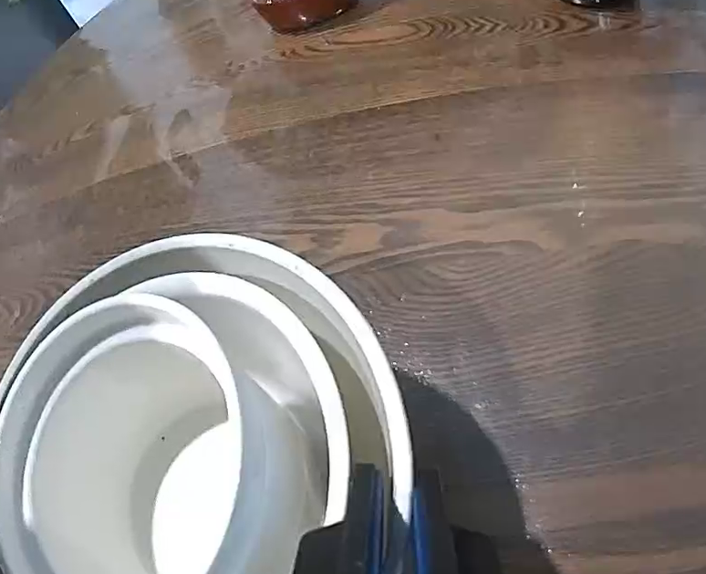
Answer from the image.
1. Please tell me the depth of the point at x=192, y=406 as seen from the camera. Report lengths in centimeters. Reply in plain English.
The camera is separated from the point at x=192, y=406 by 15.7 centimeters.
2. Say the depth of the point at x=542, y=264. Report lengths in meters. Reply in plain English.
Looking through the camera, the point at x=542, y=264 is about 0.202 meters away.
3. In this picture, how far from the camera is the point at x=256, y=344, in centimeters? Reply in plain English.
The range from the camera to the point at x=256, y=344 is 13.5 centimeters.
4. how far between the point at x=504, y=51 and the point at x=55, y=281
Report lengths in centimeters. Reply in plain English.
A string stretched from the point at x=504, y=51 to the point at x=55, y=281 would measure 27.7 centimeters.
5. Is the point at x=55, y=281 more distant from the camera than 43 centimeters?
no
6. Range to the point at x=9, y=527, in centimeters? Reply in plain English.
The estimated depth of the point at x=9, y=527 from the camera is 12.0 centimeters.
